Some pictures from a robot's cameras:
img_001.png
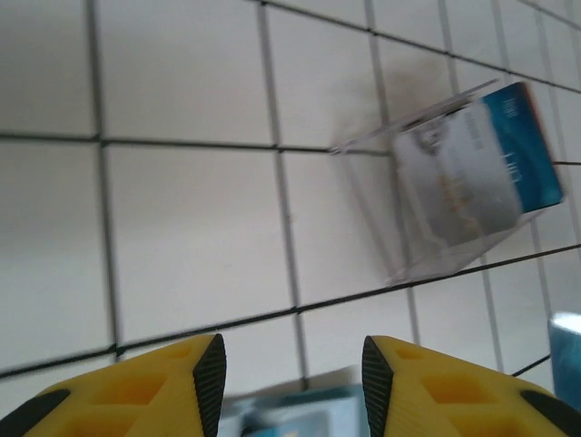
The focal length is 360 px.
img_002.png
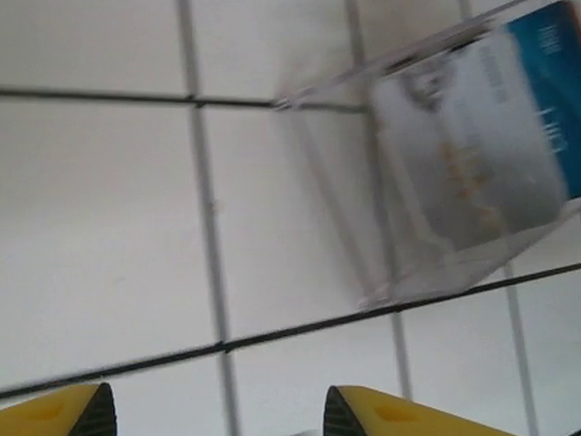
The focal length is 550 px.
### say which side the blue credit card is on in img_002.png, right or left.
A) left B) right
B) right

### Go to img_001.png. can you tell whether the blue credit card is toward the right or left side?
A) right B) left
A) right

